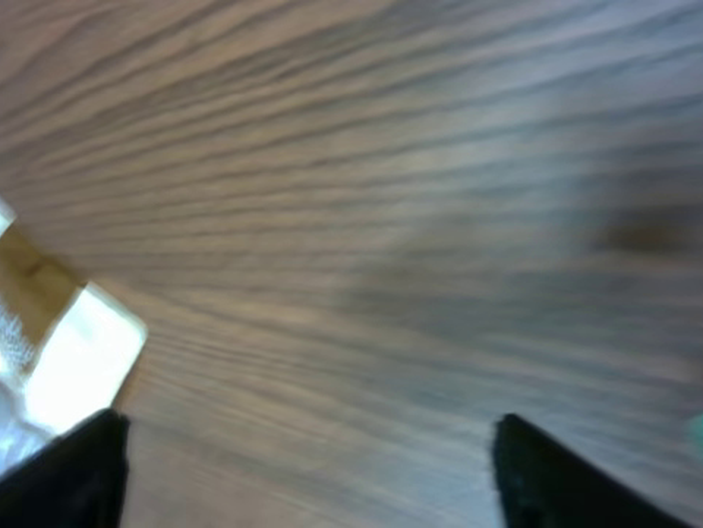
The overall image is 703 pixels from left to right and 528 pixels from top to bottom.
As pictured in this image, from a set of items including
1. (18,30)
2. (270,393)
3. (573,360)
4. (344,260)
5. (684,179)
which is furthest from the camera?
(18,30)

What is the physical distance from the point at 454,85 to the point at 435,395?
3.88 inches

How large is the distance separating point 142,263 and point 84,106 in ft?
0.255

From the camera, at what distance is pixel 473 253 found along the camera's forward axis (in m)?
0.147

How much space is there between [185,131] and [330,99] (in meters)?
0.067

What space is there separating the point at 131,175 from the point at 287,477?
0.149 metres

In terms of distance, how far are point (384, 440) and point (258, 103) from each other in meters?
0.131

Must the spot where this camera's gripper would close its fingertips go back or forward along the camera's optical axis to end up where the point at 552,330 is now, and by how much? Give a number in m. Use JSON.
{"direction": "forward", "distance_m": 0.046}

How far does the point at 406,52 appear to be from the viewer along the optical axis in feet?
0.470

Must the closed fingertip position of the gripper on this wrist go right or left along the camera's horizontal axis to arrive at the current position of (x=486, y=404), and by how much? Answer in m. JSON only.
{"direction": "right", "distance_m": 0.049}

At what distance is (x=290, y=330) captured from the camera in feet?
0.603

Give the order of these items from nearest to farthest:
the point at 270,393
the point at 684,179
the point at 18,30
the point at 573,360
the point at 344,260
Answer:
the point at 684,179 → the point at 573,360 → the point at 344,260 → the point at 270,393 → the point at 18,30

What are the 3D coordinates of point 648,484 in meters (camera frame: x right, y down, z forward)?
(0.084, 0.062, 0.139)

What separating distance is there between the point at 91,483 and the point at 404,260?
10.8 cm

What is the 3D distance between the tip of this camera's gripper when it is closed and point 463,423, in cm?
8.0

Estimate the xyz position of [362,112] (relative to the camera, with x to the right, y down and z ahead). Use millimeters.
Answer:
(3, -49, 153)

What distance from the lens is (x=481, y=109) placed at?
5.42 inches

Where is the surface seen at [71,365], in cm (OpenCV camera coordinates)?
(-14.0, 5.1, 22.8)

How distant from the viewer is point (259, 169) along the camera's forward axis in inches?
6.90

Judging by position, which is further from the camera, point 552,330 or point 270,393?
point 270,393

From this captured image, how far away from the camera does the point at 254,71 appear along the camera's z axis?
16.8 centimetres

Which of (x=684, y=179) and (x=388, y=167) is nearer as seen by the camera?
(x=684, y=179)

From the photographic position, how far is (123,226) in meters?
0.216

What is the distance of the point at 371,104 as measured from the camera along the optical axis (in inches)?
5.97

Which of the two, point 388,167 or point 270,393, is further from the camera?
point 270,393

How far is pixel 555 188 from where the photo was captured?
0.437 ft

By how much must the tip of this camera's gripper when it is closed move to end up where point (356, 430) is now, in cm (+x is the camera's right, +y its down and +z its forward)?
(0.8, 2.8, 8.5)
